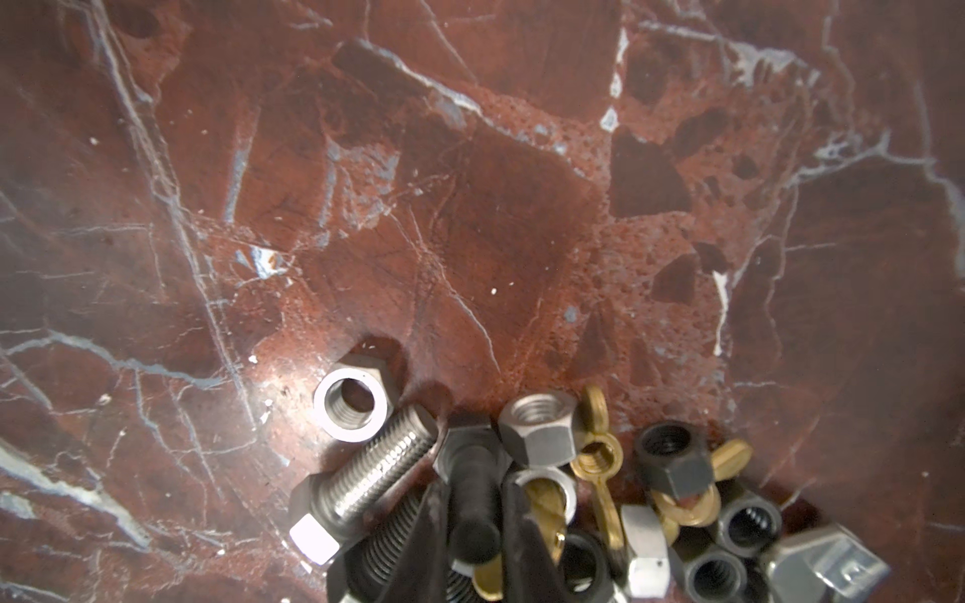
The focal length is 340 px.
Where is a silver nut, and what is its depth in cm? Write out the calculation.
Position in the image: (541, 423)
Edges: (502, 441), (581, 420)
Size in pixels = sqrt((581 - 502)^2 + (441 - 420)^2) = 82 px
Actual size: about 2.4 cm
Distance from the camera = focal length * actual size / size in pixels = 340 * 2.4 / 82 = 10.0 cm
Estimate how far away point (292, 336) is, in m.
0.119
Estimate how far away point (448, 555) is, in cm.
8.0
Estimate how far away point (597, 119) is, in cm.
10.7
